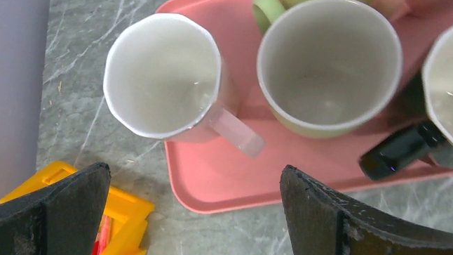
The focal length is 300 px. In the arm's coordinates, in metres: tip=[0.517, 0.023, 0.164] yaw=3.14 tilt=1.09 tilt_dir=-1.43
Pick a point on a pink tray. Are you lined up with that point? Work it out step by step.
Pink tray: at (224, 181)
Going straight down, the gripper lands at: (239, 178)
Error right in the image ≈ -0.015 m
Error up in the image ≈ -0.003 m
Image right, in the arm's axes = (cos(yaw), sin(yaw)) = (cos(3.14), sin(3.14)) = (-1.000, 0.002)
Image up, in the arm's axes = (-sin(yaw), cos(yaw)) = (-0.002, -1.000)
Move = error right × image right + error up × image up = -0.015 × (-1.000, 0.002) + (-0.003) × (-0.002, -1.000) = (0.015, 0.003) m
Goal = tip + move = (0.517, 0.023) + (0.015, 0.003) = (0.532, 0.026) m
Distance to move = √(0.015² + 0.003²) = 0.015 m
Lined up (within 0.02 m)? 0.015 < 0.02, so yes
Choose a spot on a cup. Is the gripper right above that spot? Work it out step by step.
Cup: at (329, 65)
Going straight down, the gripper lands at: (239, 178)
Error right in the image ≈ 0.081 m
Error up in the image ≈ 0.092 m
Image right, in the arm's axes = (cos(yaw), sin(yaw)) = (cos(3.14), sin(3.14)) = (-1.000, 0.002)
Image up, in the arm's axes = (-sin(yaw), cos(yaw)) = (-0.002, -1.000)
Move = error right × image right + error up × image up = 0.081 × (-1.000, 0.002) + 0.092 × (-0.002, -1.000) = (-0.081, -0.092) m
Goal = tip + move = (0.517, 0.023) + (-0.081, -0.092) = (0.436, -0.069) m
Distance to move = √((-0.081)² + (-0.092)²) = 0.123 m
Lined up (within 0.02 m)? 0.123 ≥ 0.02, so no
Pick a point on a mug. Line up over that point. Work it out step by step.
Mug: at (172, 98)
Going straight down, the gripper lands at: (239, 178)
Error right in the image ≈ -0.058 m
Error up in the image ≈ 0.073 m
Image right, in the arm's axes = (cos(yaw), sin(yaw)) = (cos(3.14), sin(3.14)) = (-1.000, 0.002)
Image up, in the arm's axes = (-sin(yaw), cos(yaw)) = (-0.002, -1.000)
Move = error right × image right + error up × image up = -0.058 × (-1.000, 0.002) + 0.073 × (-0.002, -1.000) = (0.058, -0.073) m
Goal = tip + move = (0.517, 0.023) + (0.058, -0.073) = (0.575, -0.050) m
Distance to move = √(0.058² + (-0.073)²) = 0.093 m
Lined up before moving (within 0.02 m)? 0.093 ≥ 0.02, so no
